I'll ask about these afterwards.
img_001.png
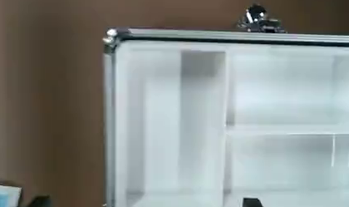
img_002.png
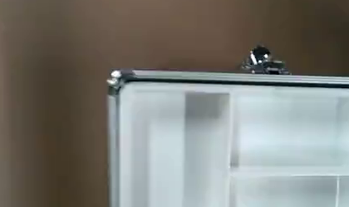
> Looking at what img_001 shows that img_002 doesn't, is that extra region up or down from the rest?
down
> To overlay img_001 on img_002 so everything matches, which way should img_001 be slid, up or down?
down
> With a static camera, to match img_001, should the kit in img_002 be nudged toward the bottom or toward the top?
toward the top
